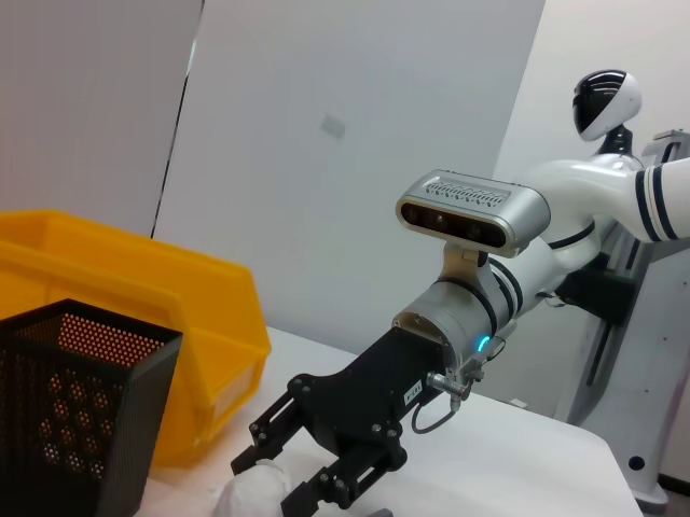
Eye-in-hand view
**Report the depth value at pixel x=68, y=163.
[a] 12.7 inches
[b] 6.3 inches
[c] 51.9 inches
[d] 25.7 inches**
[d]

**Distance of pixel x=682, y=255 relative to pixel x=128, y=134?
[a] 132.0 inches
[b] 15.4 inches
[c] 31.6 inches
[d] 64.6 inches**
[d]

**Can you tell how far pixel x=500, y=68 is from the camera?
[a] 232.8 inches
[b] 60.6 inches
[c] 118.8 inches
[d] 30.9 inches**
[d]

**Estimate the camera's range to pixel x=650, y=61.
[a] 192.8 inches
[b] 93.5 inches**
[b]

